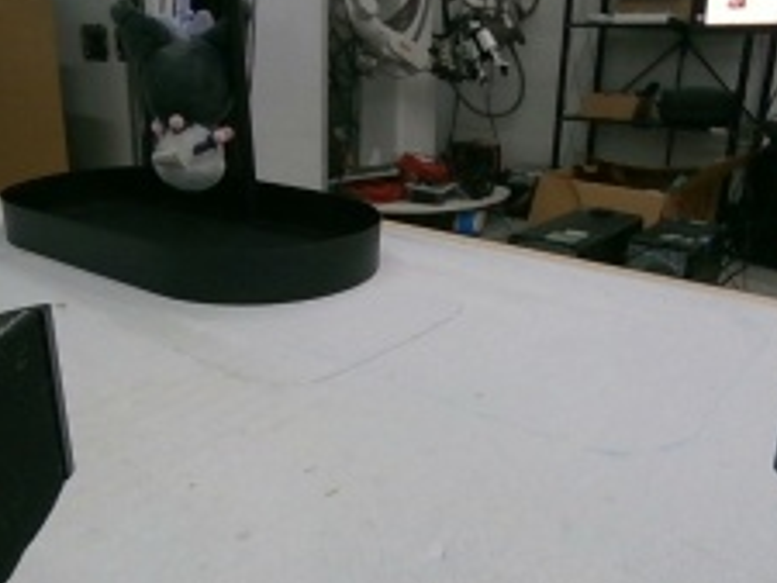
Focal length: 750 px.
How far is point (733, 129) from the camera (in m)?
2.650
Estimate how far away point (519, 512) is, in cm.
22.6
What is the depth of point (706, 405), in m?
0.289
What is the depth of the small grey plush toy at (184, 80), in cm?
48.8
